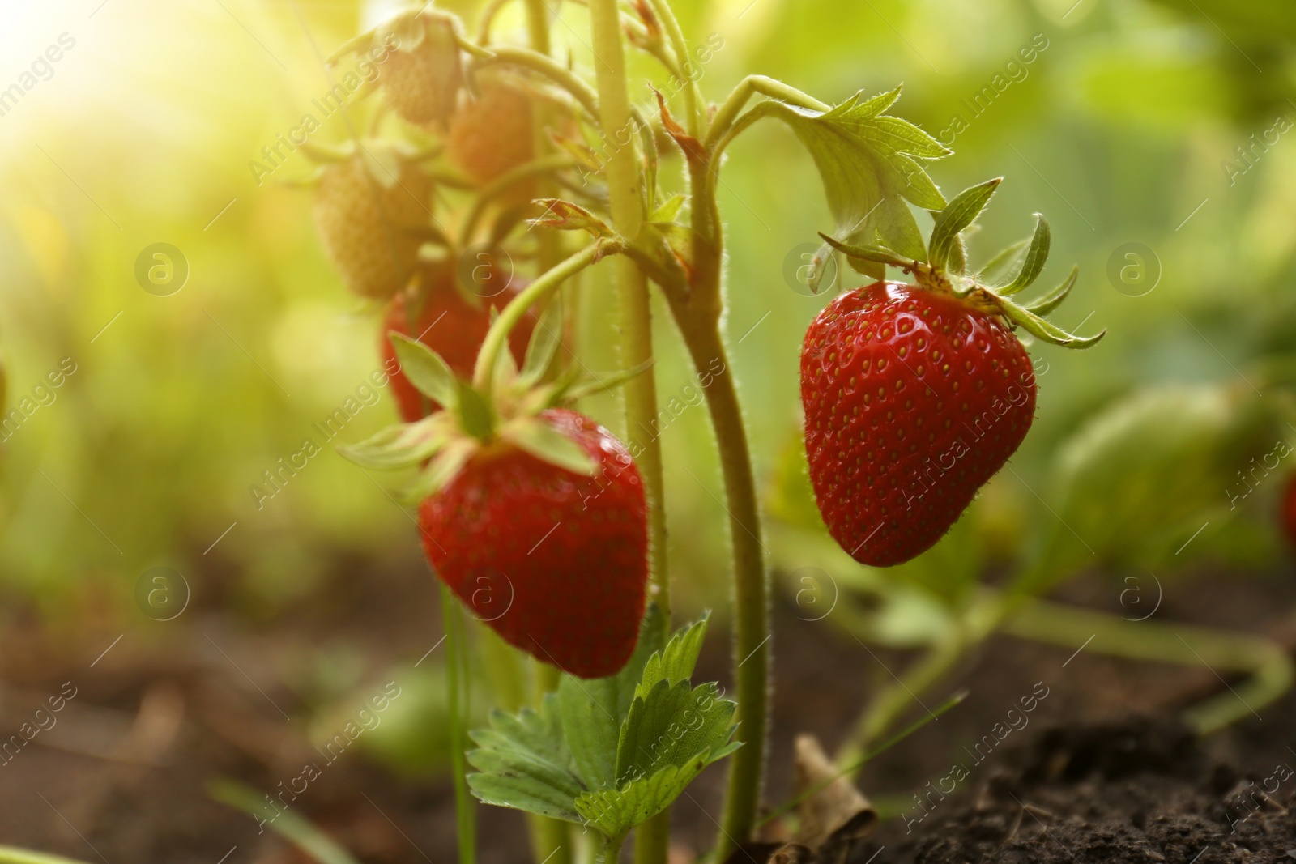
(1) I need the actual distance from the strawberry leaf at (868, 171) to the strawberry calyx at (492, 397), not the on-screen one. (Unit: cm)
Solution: 5.7 centimetres
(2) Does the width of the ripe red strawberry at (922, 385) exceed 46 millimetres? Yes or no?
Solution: No
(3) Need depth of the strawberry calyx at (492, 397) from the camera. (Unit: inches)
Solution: 6.8 inches
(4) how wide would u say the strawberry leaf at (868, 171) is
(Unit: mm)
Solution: 15 millimetres
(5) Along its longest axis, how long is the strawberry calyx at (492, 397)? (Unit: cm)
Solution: 4.0 centimetres
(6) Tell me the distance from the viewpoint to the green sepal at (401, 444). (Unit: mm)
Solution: 175 millimetres
